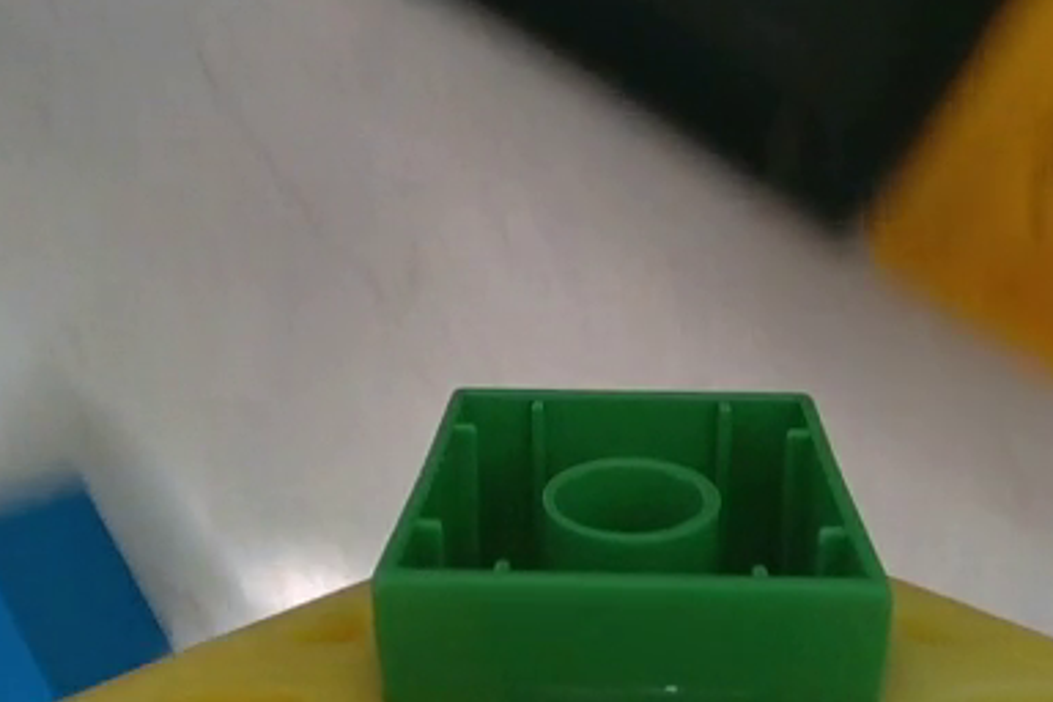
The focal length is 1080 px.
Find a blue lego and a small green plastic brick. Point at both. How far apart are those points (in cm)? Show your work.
Blue lego: at (23, 610), depth ≈ 17.2 cm
Small green plastic brick: at (632, 593), depth ≈ 6.6 cm
Difference in the image plane ≈ 10.4 cm
Depth difference = 17.2 - 6.6 = 10.6 cm
Straight-line distance = sqrt(difference in the image plane^2 + depth difference^2) = sqrt(10.4^2 + 10.6^2) = 14.8 cm
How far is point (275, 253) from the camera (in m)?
0.199
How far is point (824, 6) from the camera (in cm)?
18.2
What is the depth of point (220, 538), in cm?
19.8
